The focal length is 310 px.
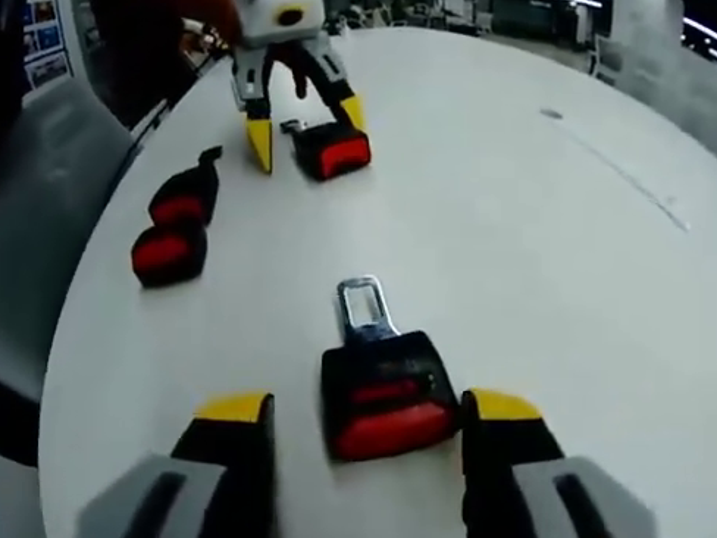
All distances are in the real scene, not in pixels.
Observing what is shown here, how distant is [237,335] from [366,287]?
7.6 centimetres

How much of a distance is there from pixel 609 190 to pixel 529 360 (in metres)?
0.222

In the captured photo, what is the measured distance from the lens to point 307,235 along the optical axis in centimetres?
20.5

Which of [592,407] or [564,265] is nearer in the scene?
[592,407]

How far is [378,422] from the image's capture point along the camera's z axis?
0.325 ft

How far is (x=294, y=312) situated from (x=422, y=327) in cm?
6.8

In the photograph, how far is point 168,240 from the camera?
0.558 ft

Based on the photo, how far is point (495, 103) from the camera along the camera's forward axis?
14.61 inches

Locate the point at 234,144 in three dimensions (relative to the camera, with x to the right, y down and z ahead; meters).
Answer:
(-0.146, -0.145, 0.323)

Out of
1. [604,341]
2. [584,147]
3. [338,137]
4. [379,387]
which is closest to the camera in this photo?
[379,387]

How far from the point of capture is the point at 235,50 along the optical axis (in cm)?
21.8

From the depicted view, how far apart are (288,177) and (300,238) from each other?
0.084 m

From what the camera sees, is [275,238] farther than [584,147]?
No

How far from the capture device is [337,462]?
112 millimetres

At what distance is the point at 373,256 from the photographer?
0.616 ft

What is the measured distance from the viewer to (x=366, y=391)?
0.105 meters

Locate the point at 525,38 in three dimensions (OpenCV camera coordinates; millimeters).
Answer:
(2906, -3929, 3673)

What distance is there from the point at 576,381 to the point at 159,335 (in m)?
0.234

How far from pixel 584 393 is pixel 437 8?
562.5cm

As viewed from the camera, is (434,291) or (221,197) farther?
(221,197)

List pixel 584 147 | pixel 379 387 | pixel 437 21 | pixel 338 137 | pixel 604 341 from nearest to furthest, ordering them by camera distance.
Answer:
pixel 379 387 → pixel 604 341 → pixel 338 137 → pixel 584 147 → pixel 437 21

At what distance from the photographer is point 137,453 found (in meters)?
0.108

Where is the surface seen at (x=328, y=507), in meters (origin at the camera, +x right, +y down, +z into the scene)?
(-0.012, 0.098, 0.099)
